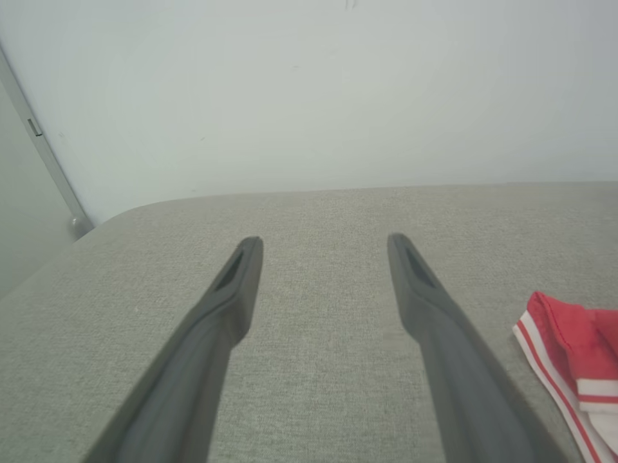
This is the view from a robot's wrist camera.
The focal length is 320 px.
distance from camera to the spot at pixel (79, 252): 42.5 centimetres
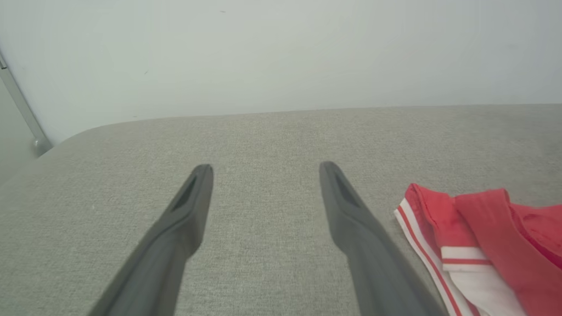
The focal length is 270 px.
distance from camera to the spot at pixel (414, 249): 22.1 centimetres
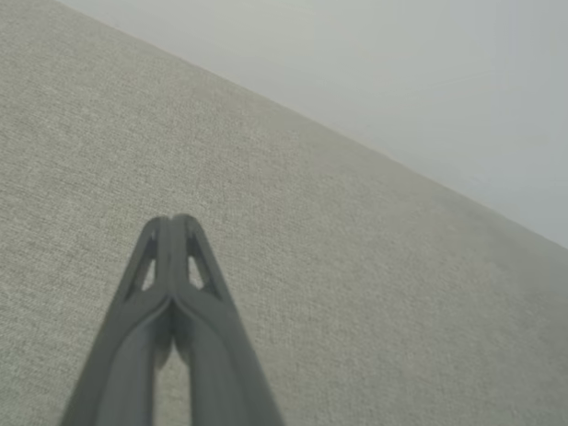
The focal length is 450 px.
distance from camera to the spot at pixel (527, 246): 54.0 centimetres
